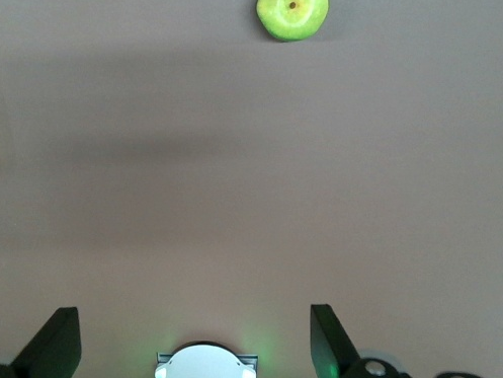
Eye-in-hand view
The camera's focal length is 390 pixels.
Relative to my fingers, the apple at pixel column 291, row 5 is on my right.
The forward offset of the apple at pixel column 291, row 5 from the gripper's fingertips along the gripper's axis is 11.8 in.
